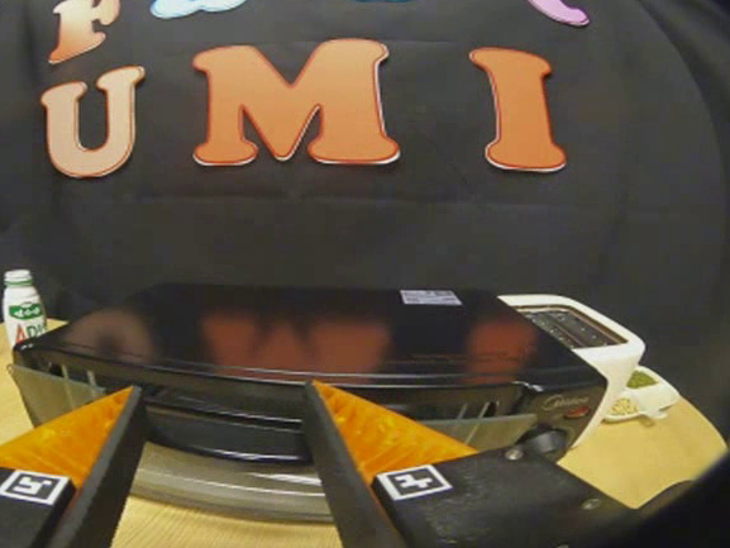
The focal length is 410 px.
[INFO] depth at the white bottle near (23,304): 44.5 cm
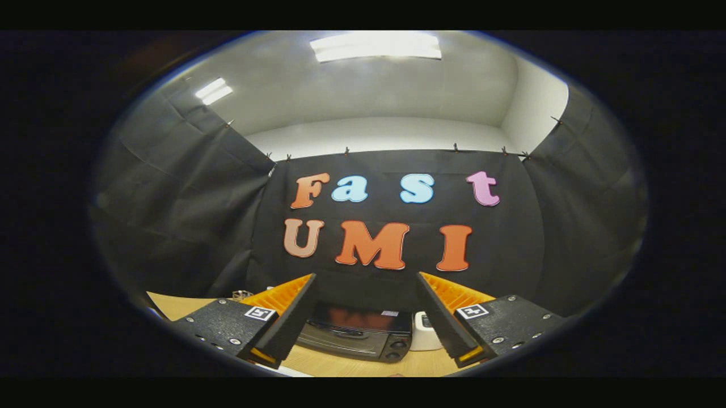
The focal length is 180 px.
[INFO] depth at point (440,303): 8.7 cm
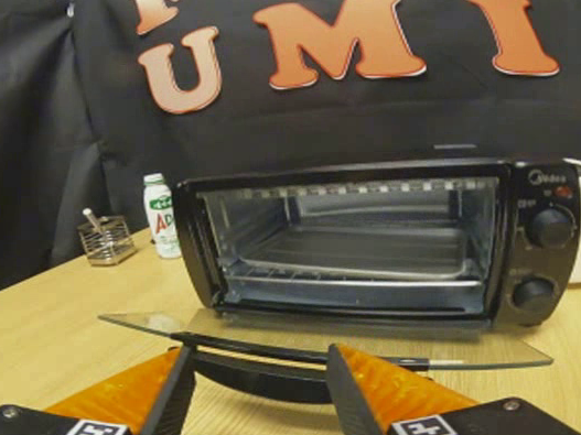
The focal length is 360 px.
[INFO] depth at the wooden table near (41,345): 36.3 cm
